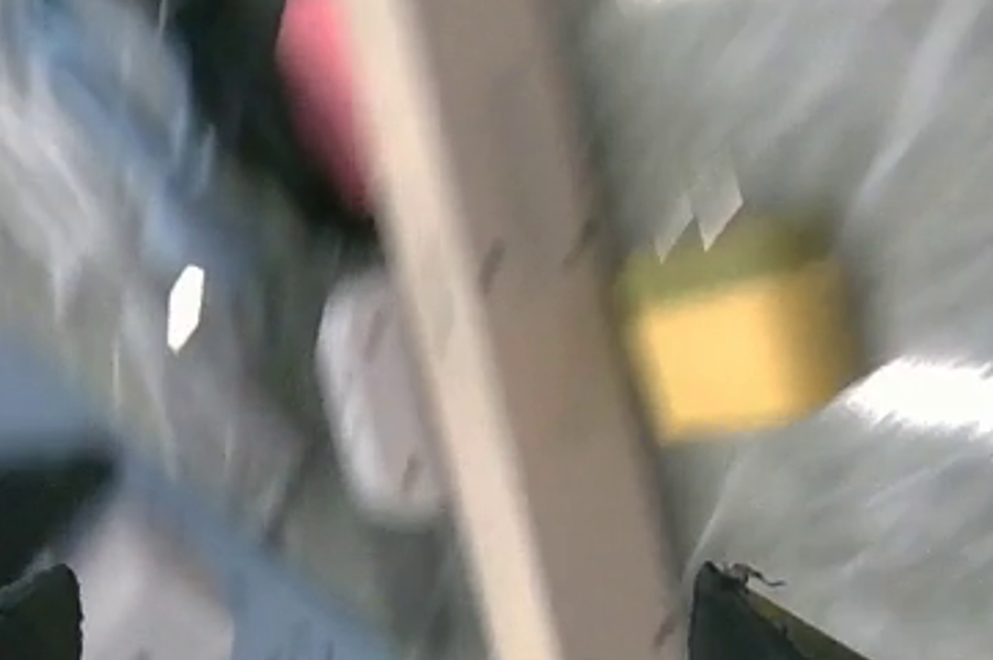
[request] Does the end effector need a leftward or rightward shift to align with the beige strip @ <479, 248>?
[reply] Right
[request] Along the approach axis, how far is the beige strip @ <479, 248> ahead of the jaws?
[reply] ~13.7 centimetres
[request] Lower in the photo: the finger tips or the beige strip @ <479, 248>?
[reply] The finger tips
